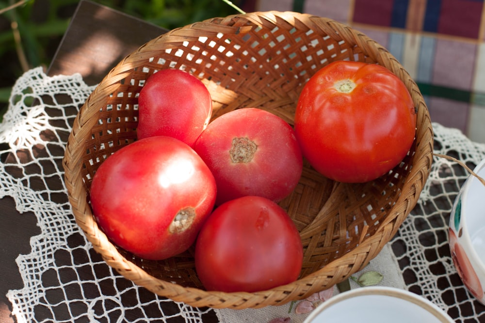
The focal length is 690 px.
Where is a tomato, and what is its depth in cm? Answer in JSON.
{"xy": [153, 197], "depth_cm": 47.1}
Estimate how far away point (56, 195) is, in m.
0.55
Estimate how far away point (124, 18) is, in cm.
62.2
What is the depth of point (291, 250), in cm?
47.0
